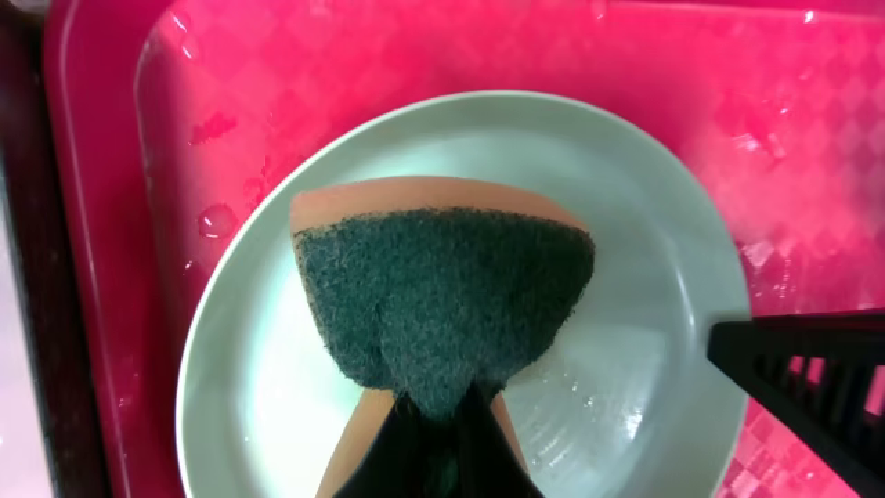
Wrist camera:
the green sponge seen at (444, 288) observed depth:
0.084 meters
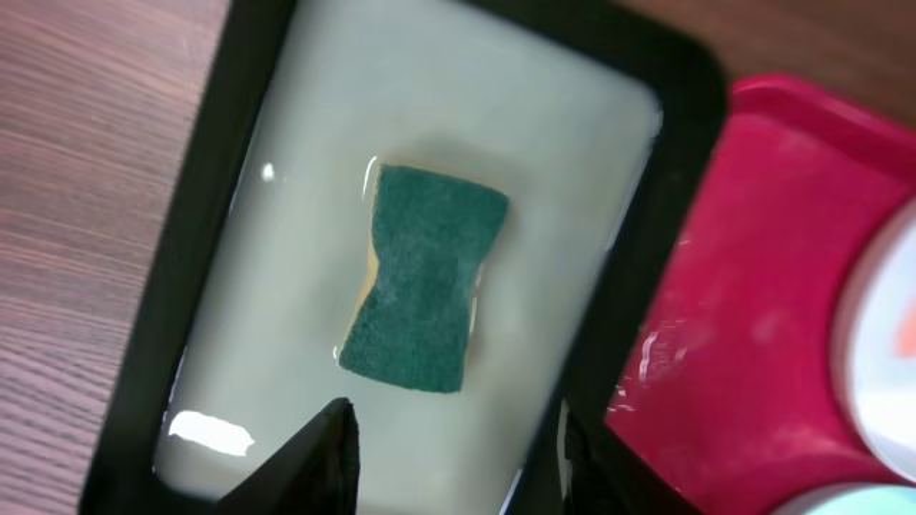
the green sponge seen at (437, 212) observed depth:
0.187 meters
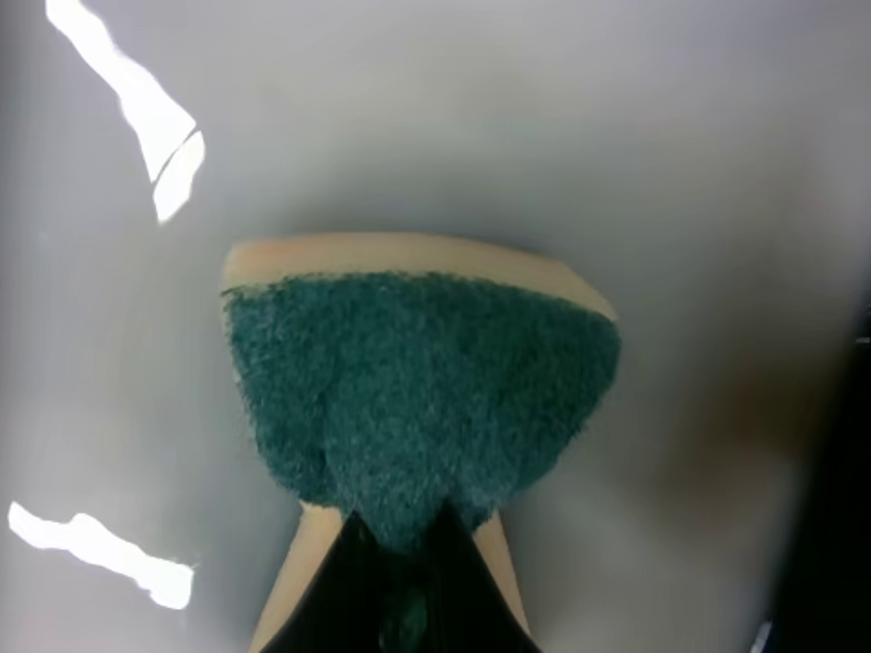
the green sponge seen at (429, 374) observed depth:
0.084 meters
